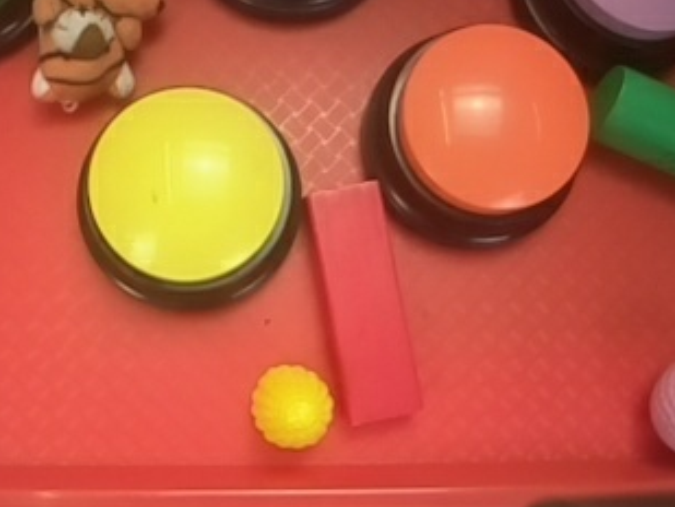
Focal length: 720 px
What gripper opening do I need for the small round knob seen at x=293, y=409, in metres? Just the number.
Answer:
0.030
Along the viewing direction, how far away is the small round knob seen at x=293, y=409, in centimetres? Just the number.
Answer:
26.6
